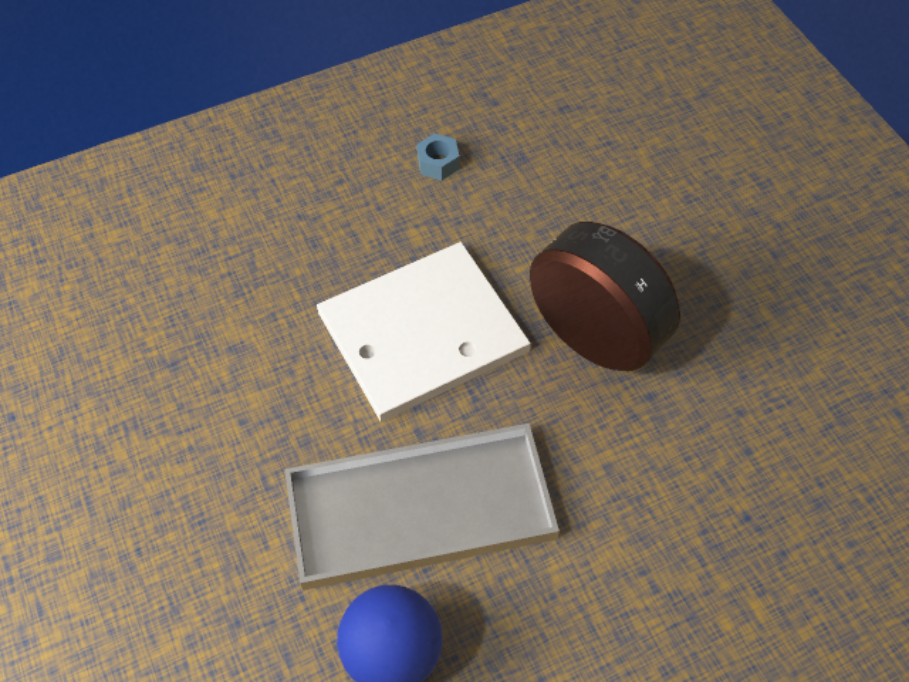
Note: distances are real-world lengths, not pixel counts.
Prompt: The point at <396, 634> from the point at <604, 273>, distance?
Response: 8.3 in

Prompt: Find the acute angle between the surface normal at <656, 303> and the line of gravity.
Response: 50 deg

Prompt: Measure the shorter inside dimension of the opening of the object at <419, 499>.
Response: 2.3 in

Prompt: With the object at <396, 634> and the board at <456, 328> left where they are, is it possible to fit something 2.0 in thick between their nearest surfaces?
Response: yes

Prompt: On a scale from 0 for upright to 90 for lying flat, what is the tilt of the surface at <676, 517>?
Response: 90 deg

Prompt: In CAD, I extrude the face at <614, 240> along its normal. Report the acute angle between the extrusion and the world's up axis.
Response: 6 deg

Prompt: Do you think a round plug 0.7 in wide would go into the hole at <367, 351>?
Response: no

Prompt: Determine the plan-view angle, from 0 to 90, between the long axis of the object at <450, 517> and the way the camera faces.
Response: 78 deg

